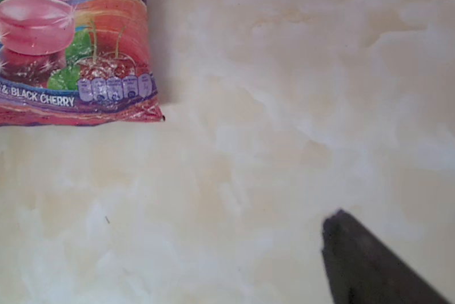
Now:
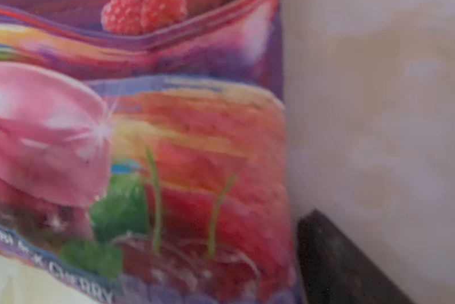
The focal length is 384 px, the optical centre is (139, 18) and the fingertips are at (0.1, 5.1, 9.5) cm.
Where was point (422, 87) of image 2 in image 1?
[201, 0]
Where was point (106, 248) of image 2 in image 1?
[72, 68]
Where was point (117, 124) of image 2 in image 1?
[77, 13]
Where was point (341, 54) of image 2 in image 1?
out of view
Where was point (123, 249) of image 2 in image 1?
[79, 66]
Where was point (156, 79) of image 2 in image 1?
out of view
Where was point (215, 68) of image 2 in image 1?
out of view
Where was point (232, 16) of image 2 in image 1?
out of view
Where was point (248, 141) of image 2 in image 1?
[131, 12]
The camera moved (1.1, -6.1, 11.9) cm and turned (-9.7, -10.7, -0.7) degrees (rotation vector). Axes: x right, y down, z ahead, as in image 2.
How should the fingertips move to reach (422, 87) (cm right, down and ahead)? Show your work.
Match in image 1: (201, 0)
Lens distortion: small
With the camera's turn undone = (201, 0) rotated by (9.7, 10.7, 0.7) degrees = (281, -68)
Disparity in y = -68 - 87 = -155 px
Pixels from centre = -68 - 18 = -86 px
Depth = (focal length * move down - pixels from centre * move ahead) / disparity = (384 * (-6.1) - (-86) * 11.9) / (-155) = (-2342.4 - (-1023.4)) / (-155) = -1319 / (-155) = 8.5 cm
Right of the camera = (x - centre x) * depth / focal length = (422 - 139) * 8.5 / 384 = 6.3 cm
Down from the camera = (y - centre y) * depth / focal length = (87 - 18) * 8.5 / 384 = 1.5 cm
From the fingertips = (right, down, depth) - fingertips = (6.3, 1.5, 8.5) - (0.1, 5.1, 9.5) = (6.2, -3.6, -1.0) cm
Between the fingers? no
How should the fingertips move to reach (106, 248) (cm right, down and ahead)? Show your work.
Match in image 1: (72, 68)
Lens distortion: small
With the camera's turn undone = (72, 68) rotated by (9.7, 10.7, 0.7) degrees = (145, 2)
Disparity in y = 2 - 248 = -246 px
Pixels from centre = 2 - 18 = -16 px
Depth = (focal length * move down - pixels from centre * move ahead) / disparity = (384 * (-6.1) - (-16) * 11.9) / (-246) = (-2342.4 - (-190.4)) / (-246) = -2152 / (-246) = 8.7 cm
Right of the camera: about -0.7 cm
Down from the camera: about 4.9 cm
From the fingertips = (right, down, depth) - fingertips = (-0.7, 4.9, 8.7) - (0.1, 5.1, 9.5) = (-0.8, -0.2, -0.8) cm
Between the fingers? yes
